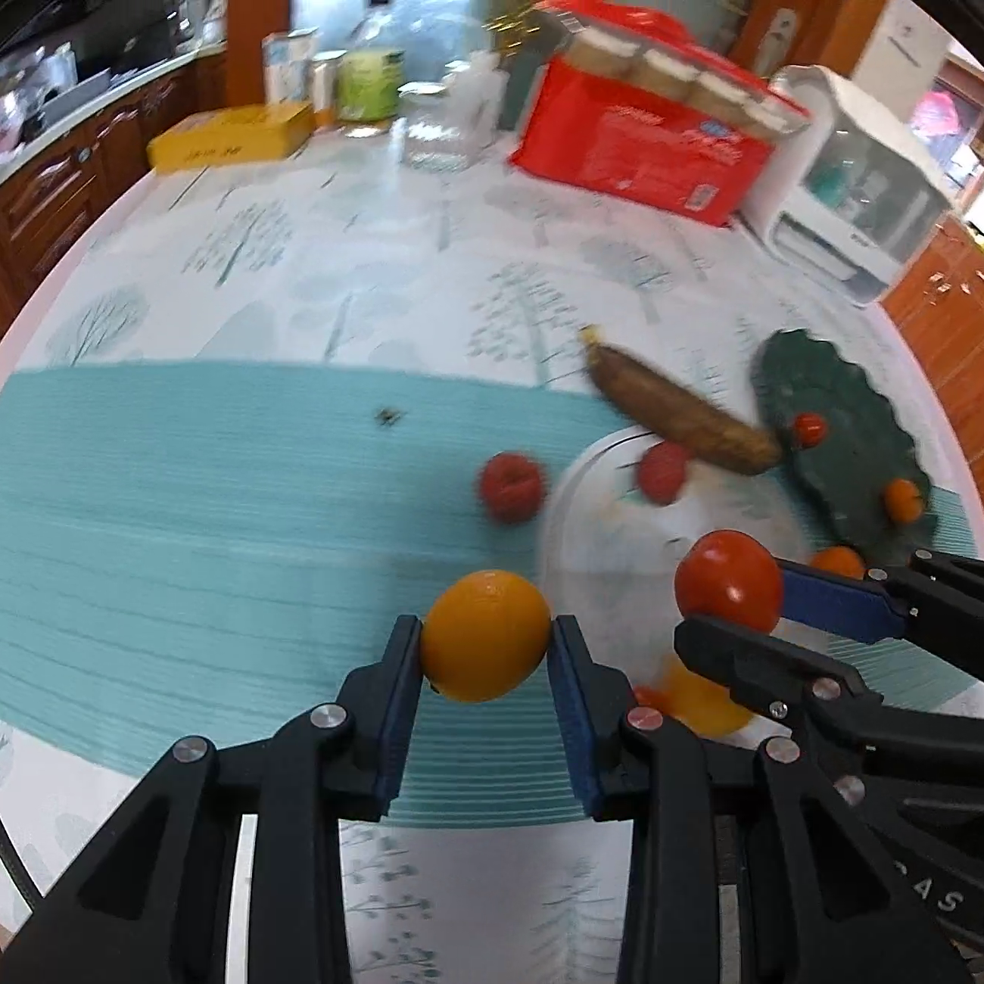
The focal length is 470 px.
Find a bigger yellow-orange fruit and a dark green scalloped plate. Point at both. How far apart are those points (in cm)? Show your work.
Bigger yellow-orange fruit: at (487, 627), depth ≈ 10.8 cm
Dark green scalloped plate: at (798, 374), depth ≈ 31.8 cm
Offset in the image plane ≈ 30.8 cm
Depth offset = 31.8 − 10.8 = 21.0 cm
Distance = √(offset in the image plane² + depth offset²) = √(30.8² + 21.0²) = 37.3 cm
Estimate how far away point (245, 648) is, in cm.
17.6
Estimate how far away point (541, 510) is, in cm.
23.0
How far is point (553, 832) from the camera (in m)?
0.164
